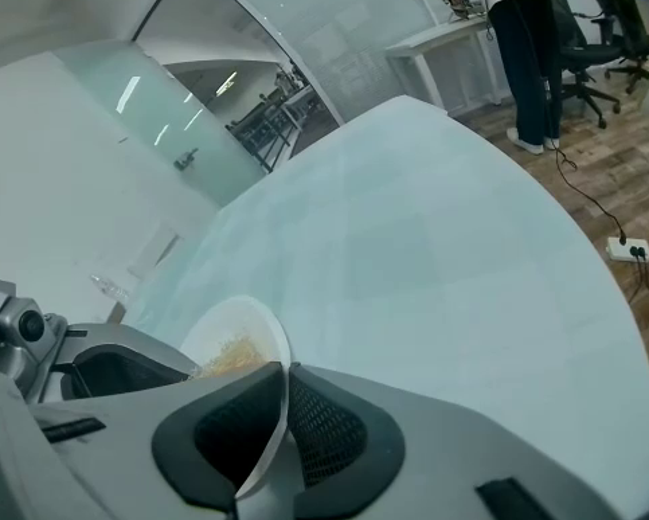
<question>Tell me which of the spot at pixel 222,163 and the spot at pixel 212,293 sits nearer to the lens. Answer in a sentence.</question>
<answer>The nearer one is the spot at pixel 212,293.</answer>
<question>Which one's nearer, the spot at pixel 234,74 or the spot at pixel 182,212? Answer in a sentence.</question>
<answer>The spot at pixel 182,212 is nearer the lens.</answer>
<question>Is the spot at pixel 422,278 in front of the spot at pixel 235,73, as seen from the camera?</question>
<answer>yep</answer>
